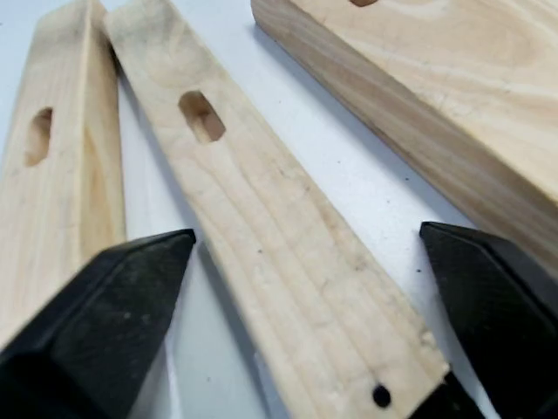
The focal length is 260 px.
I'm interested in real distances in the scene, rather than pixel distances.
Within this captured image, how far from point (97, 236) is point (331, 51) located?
121 mm

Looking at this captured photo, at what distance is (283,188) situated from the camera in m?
0.09

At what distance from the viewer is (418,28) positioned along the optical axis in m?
0.10

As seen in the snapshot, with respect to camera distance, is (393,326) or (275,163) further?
(275,163)

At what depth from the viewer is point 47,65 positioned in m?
0.13

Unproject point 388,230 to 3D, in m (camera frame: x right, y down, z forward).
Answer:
(0.038, 0.003, 0.102)

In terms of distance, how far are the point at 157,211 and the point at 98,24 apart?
0.418 feet

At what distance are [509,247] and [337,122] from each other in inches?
3.56

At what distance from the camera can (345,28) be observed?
108 millimetres

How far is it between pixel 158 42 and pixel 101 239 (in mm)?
108

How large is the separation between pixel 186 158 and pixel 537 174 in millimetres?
110

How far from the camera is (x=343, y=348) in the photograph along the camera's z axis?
0.205 ft

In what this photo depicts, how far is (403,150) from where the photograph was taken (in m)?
0.11

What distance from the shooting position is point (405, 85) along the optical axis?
90mm

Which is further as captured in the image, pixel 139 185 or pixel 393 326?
pixel 139 185

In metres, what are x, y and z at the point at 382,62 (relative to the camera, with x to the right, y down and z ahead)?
(0.033, -0.059, 0.097)

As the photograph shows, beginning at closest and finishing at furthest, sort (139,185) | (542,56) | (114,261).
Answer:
(114,261) → (542,56) → (139,185)

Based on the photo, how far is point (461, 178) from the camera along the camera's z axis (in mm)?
91

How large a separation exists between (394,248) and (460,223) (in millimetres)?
27

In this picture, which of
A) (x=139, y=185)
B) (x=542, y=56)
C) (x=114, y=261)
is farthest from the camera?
(x=139, y=185)

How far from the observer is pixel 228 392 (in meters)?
0.08

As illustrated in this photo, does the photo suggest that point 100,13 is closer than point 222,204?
No

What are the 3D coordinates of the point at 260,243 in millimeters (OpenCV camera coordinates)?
(-9, 6, 81)
